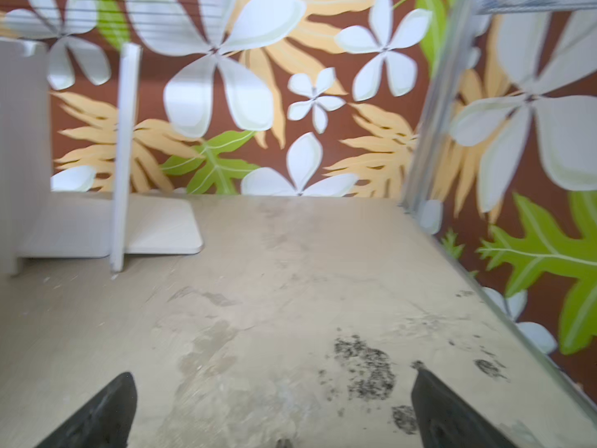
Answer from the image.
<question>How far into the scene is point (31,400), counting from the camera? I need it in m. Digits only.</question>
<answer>0.181</answer>
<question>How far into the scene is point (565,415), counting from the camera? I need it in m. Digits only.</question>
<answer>0.226</answer>
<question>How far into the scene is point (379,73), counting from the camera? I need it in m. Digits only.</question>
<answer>0.485</answer>
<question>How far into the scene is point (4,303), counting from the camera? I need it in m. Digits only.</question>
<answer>0.245</answer>
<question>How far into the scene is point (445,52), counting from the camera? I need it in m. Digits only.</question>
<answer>0.475</answer>
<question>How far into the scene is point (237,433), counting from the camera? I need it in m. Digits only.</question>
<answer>0.183</answer>
